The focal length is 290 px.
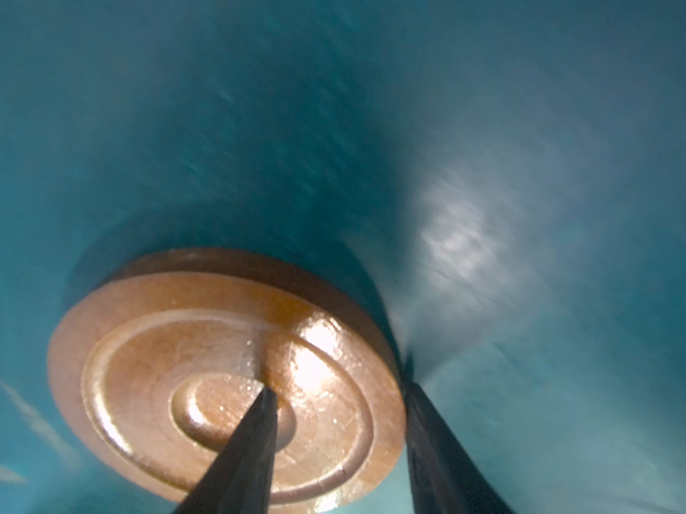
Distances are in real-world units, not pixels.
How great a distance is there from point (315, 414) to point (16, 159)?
0.10 m

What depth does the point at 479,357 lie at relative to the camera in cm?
9.2

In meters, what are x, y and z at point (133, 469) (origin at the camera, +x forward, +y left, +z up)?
(0.107, 0.076, -0.071)

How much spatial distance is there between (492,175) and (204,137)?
0.215ft

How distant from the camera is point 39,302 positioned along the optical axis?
0.09 m

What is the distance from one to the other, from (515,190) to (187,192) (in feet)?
0.26

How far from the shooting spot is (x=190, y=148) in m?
0.06

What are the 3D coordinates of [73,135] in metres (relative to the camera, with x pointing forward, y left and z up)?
(0.063, 0.062, 0.026)

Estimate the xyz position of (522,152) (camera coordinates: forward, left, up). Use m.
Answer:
(0.063, -0.039, 0.022)

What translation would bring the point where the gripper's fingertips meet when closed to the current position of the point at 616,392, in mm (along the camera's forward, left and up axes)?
(1, -92, 3)

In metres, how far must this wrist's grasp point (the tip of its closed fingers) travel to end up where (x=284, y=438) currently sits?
0.02

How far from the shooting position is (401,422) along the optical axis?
91 mm

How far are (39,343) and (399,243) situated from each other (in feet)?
0.40

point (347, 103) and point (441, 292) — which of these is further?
point (441, 292)

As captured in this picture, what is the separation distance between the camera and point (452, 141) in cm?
6.2

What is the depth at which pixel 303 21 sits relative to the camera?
0.171ft

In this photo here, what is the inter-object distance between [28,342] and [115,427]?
3.9 cm

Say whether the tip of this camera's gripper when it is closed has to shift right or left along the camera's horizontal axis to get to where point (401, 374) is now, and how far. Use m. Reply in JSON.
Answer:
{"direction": "right", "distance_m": 0.023}

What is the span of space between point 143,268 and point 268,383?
4.6 cm

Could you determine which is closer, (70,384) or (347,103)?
(347,103)

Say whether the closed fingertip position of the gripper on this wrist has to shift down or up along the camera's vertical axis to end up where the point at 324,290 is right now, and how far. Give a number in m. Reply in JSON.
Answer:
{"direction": "up", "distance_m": 0.036}

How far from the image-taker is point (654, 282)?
0.08 m

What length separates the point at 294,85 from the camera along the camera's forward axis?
57mm

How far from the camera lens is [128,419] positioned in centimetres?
9.8
